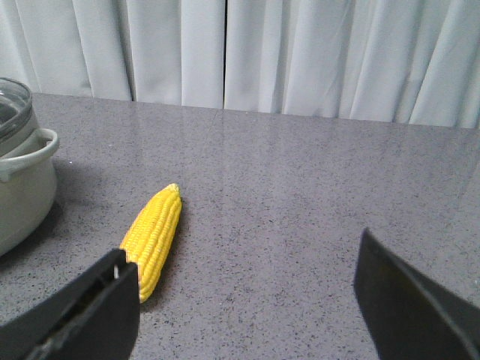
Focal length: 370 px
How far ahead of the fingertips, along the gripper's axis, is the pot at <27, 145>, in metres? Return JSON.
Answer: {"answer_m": 0.263}
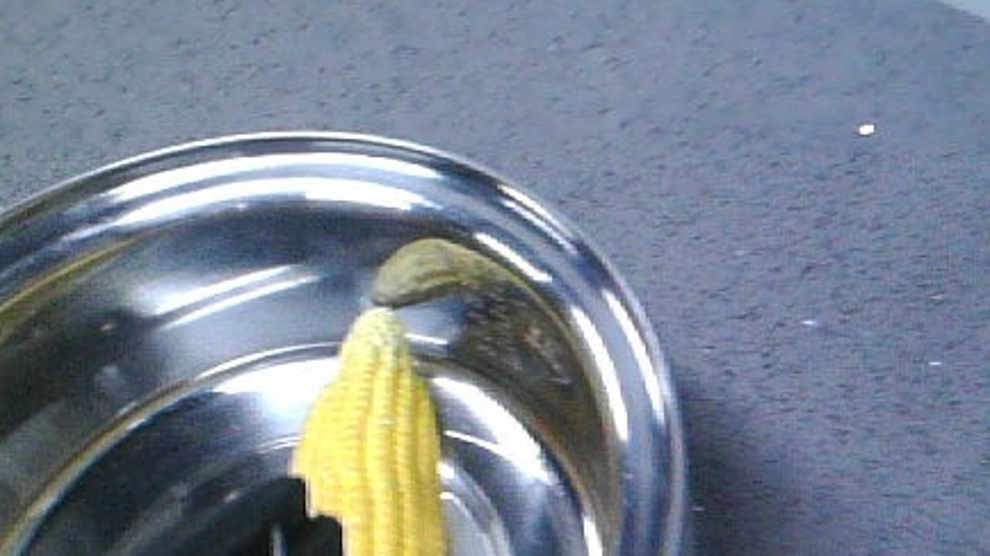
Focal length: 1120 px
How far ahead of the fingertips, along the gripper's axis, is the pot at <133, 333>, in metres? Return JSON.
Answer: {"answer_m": 0.220}
